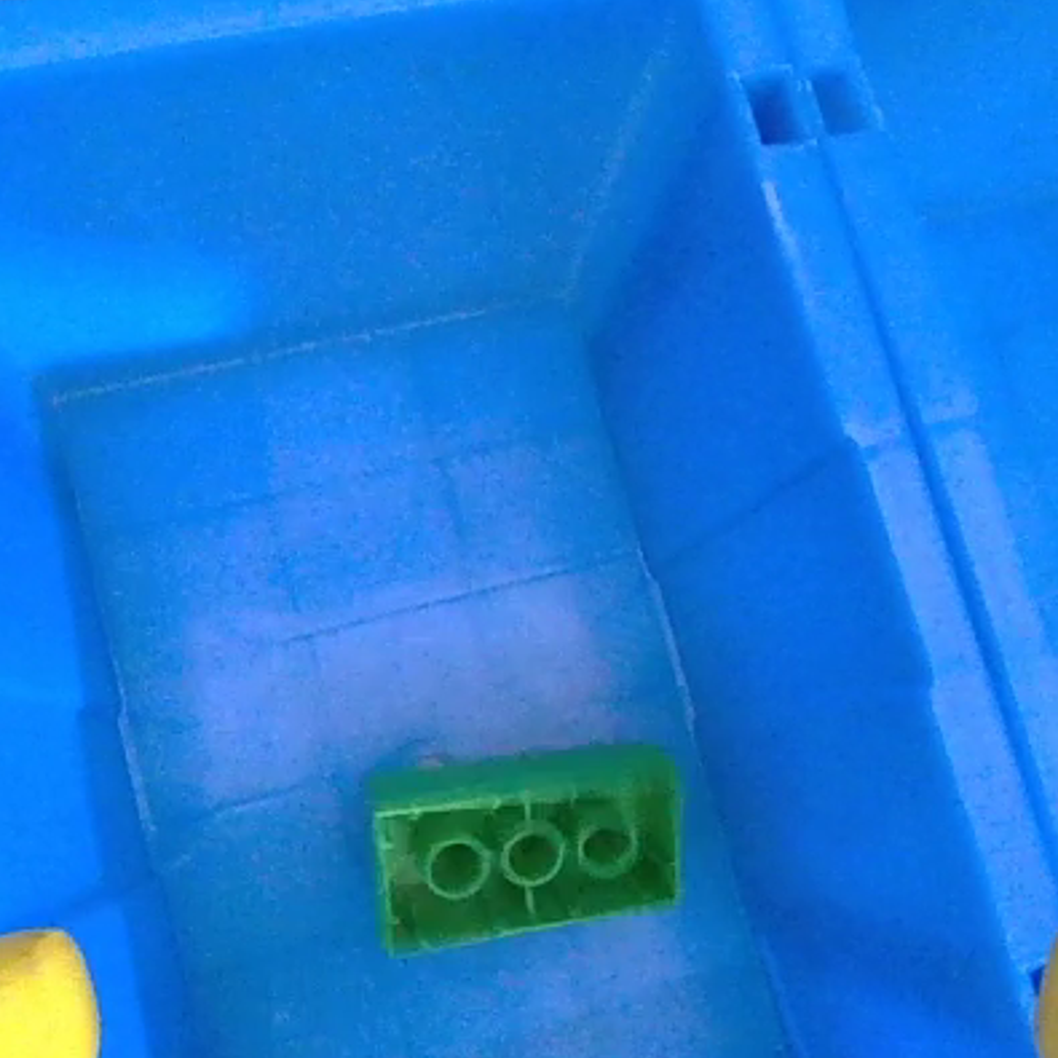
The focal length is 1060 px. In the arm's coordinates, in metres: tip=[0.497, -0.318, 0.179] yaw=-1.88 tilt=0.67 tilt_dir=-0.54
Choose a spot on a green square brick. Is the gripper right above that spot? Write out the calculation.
Green square brick: pixel (526, 842)
Where the gripper would land: (458, 886)
Offset right in the image: about 0.014 m
Offset up in the image: about 0.008 m
Image right, in the arm's axes = (cos(yaw), sin(yaw)) = (cos(-1.88), sin(-1.88)) = (-0.304, -0.953)
Image up, in the arm's axes = (-sin(yaw), cos(yaw)) = (0.953, -0.304)
Move = offset right * image right + offset up * image up = 0.014 * (-0.304, -0.953) + 0.008 * (0.953, -0.304) = (0.003, -0.016) m
Target = tip + move = (0.497, -0.318) + (0.003, -0.016) = (0.500, -0.334) m
Length of the move = sqrt(0.003^2 + (-0.016)^2) = 0.016 m
Lined up (within 0.02 m)? 0.016 < 0.02, so yes
